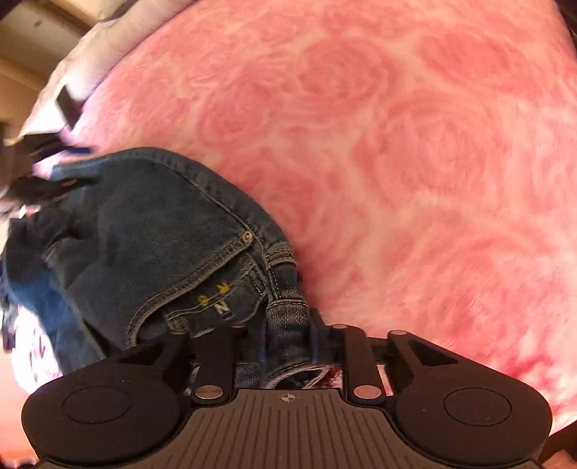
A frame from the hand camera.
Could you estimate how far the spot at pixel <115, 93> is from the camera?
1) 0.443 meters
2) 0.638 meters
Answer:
1
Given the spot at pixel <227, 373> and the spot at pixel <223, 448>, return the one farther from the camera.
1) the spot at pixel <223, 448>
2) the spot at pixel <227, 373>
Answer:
2
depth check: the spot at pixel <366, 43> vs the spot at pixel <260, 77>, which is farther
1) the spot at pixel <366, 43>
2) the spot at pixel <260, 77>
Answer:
2
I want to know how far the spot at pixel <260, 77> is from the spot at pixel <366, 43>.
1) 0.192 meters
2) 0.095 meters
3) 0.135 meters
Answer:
3
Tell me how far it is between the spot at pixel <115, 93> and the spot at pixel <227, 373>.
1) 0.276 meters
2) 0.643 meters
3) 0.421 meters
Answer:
2
